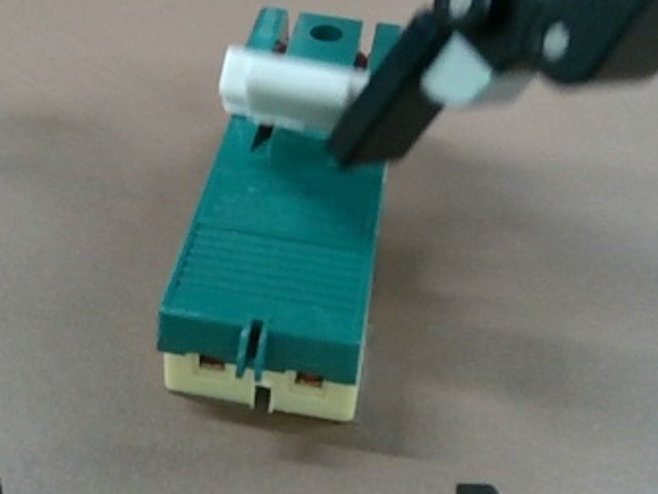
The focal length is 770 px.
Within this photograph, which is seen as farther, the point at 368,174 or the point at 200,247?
the point at 368,174

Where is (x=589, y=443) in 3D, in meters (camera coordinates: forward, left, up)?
(0.182, -0.060, -0.046)

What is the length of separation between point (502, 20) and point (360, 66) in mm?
65

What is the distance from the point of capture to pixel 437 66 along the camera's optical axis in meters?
0.15

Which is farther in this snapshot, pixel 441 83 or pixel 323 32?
pixel 323 32

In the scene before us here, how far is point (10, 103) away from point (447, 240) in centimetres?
14.9

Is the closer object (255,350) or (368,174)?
(255,350)

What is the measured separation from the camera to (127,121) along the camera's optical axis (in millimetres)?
247

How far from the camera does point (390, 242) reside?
0.729 ft

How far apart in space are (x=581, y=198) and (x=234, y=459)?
0.14m

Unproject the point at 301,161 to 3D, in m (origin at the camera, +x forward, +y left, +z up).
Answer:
(0.193, 0.007, 0.022)

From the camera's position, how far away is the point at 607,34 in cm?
12.9

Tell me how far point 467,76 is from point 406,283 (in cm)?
7.5

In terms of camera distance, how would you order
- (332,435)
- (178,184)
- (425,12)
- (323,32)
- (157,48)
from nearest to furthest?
(425,12) < (332,435) < (323,32) < (178,184) < (157,48)

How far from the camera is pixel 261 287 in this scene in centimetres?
16.4

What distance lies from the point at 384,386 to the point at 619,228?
9.9 centimetres

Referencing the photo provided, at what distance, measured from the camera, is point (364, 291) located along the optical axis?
16.6 cm

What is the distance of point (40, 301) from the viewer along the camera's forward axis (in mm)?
191

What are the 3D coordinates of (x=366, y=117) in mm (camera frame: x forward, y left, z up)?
(165, -8, 28)

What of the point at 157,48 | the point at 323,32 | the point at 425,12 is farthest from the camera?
the point at 157,48

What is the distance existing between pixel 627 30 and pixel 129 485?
12.9 centimetres

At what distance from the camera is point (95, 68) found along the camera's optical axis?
10.49 inches

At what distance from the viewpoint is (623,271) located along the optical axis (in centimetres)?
22.5
